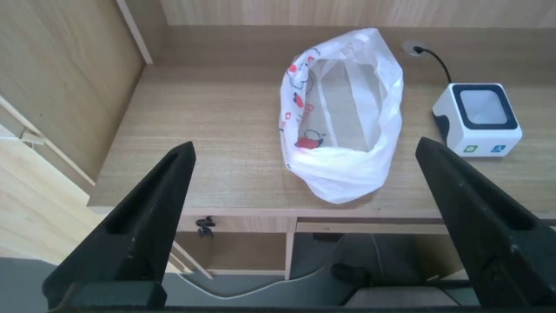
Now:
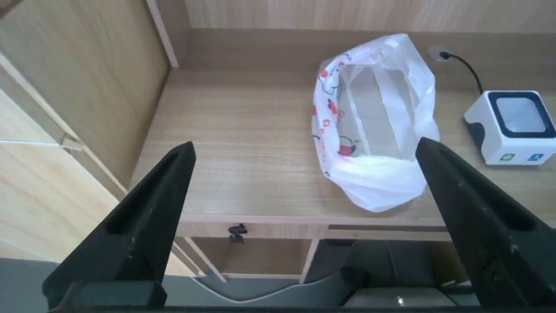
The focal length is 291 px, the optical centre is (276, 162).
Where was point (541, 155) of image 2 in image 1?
[504, 146]
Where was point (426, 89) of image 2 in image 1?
[394, 82]
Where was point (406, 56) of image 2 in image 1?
[375, 49]
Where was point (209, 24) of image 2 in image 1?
[185, 21]
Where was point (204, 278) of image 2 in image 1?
[190, 275]
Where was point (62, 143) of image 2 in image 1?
[21, 136]
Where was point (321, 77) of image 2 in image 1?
[289, 72]
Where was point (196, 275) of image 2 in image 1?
[182, 271]
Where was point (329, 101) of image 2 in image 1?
[295, 95]
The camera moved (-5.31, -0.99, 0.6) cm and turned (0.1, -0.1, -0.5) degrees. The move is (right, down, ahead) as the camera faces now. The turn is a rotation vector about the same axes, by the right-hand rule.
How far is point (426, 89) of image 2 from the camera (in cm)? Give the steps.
Same point in image 1: (394, 82)
Lens distortion: small
Without the rotation = (394, 82) rotated by (-0.1, 0.1, 0.5) degrees = (395, 84)
Disparity in x = 395 - 426 = -31 px
Pixels from centre = 395 - 276 = 119 px
Depth = (focal length × move right - pixels from centre × move ahead) / disparity = (291 × (-5.31) - 119 × 0.6) / (-31) = (-1545.21 - 71.4) / (-31) = -1616.61 / (-31) = 52.1 cm
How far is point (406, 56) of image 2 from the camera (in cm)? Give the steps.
Same point in image 1: (375, 49)
Lens distortion: small
Without the rotation = (375, 49) rotated by (-0.1, 0.1, 0.5) degrees = (376, 50)
Disparity in x = 376 - 406 = -30 px
Pixels from centre = 376 - 276 = 100 px
Depth = (focal length × move right - pixels from centre × move ahead) / disparity = (291 × (-5.31) - 100 × 0.6) / (-30) = (-1545.21 - 60) / (-30) = -1605.21 / (-30) = 53.5 cm
